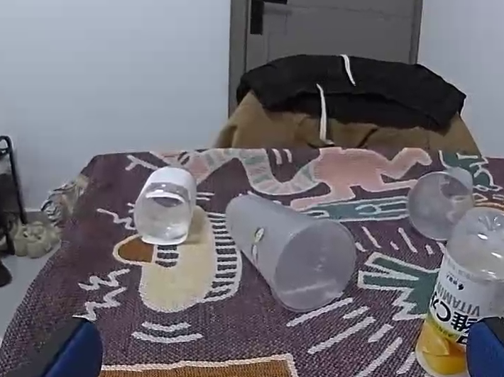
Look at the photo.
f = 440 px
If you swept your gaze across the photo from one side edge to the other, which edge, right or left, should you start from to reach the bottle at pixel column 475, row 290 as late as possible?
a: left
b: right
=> a
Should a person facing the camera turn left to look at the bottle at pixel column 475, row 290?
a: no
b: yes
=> b
